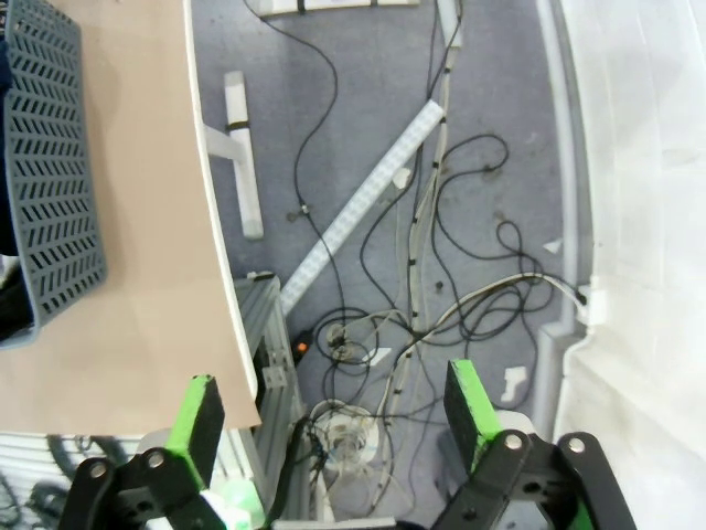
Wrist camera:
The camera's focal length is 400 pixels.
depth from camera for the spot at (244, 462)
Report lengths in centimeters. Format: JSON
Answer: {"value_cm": 55.4}
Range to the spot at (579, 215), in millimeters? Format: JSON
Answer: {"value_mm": 1230}
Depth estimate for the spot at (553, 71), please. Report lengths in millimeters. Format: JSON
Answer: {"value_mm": 1140}
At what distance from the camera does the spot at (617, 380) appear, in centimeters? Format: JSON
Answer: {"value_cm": 100.8}
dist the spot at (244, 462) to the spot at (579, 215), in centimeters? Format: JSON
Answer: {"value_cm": 126.5}
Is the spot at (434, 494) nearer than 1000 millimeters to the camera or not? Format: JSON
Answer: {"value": false}
